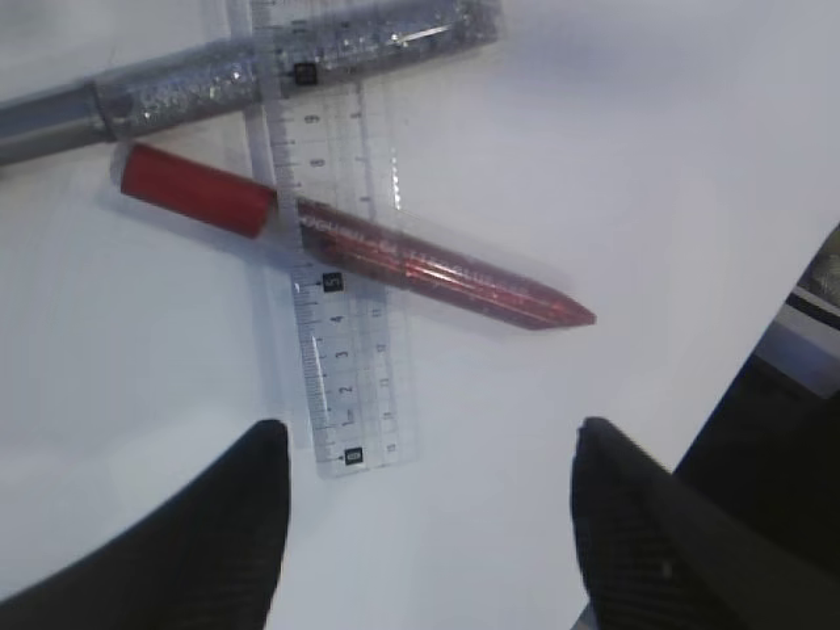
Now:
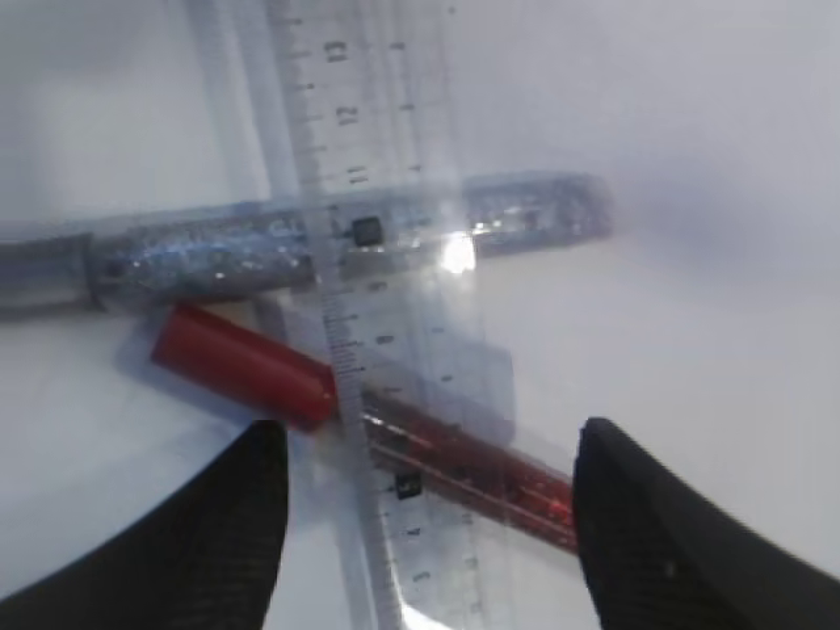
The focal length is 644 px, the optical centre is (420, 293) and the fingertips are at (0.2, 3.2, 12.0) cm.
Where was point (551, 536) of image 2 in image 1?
[455, 297]
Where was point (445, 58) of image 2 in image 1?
out of view
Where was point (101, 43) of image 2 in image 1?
out of view
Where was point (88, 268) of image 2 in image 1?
[99, 107]
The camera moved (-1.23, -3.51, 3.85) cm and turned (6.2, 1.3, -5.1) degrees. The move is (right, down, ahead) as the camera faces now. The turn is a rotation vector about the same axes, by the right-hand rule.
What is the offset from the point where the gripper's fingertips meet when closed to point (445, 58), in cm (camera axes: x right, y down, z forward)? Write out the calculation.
Match in image 1: out of view, so can't triangulate
Estimated depth ≈ 12.5 cm
Right of the camera = (x - centre x) · depth / focal length = (445 - 420) · 12.5 / 644 = 0.5 cm
Down from the camera = (y - centre y) · depth / focal length = (58 - 293) · 12.5 / 644 = -4.6 cm
From the fingertips = (right, down, depth) - fingertips = (0.5, -4.6, 12.5) - (0.2, 3.2, 12.0) = (0.3, -7.8, 0.5) cm
Would closing now pinch that exact spot? no
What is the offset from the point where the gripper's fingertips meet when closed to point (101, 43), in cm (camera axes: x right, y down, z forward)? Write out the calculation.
Match in image 1: out of view, so can't triangulate
Estimated depth ≈ 11.1 cm
Right of the camera = (x - centre x) · depth / focal length = (101 - 420) · 11.1 / 644 = -5.5 cm
Down from the camera = (y - centre y) · depth / focal length = (43 - 293) · 11.1 / 644 = -4.3 cm
From the fingertips = (right, down, depth) - fingertips = (-5.5, -4.3, 11.1) - (0.2, 3.2, 12.0) = (-5.7, -7.5, -0.9) cm
Would closing now pinch that exact spot? no
